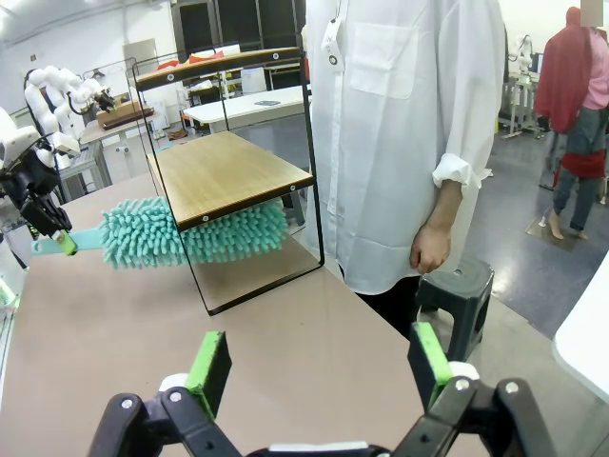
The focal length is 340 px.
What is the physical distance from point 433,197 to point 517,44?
428.5 cm

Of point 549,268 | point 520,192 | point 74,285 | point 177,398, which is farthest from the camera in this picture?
point 520,192

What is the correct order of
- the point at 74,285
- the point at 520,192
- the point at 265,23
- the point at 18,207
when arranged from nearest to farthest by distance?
1. the point at 18,207
2. the point at 74,285
3. the point at 520,192
4. the point at 265,23

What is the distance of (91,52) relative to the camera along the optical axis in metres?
4.518

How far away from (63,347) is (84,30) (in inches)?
250.14

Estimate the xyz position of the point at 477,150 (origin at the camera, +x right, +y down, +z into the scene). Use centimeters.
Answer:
(30.2, -15.4, 53.5)

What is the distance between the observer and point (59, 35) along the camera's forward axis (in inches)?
156.95

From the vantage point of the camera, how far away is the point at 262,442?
0.322 metres

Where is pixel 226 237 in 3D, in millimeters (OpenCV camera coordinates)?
(-114, -1, 488)

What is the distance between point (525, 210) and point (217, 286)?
93.77 inches

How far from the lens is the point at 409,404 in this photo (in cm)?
34.3

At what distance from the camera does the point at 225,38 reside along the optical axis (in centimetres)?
598.8

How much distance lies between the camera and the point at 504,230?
6.426 ft

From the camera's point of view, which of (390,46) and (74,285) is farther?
(74,285)

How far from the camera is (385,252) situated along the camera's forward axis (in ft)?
2.326

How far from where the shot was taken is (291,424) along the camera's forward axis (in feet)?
1.115

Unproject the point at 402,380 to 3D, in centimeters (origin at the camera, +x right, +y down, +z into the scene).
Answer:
(11.6, 16.8, 37.0)

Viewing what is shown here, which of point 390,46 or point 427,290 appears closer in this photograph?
point 390,46

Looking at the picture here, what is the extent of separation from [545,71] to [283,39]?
641.3cm

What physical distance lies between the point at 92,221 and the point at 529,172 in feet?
10.833

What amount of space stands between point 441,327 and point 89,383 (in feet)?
4.495

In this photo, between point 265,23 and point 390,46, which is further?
point 265,23

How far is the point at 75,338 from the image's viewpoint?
1.518 feet
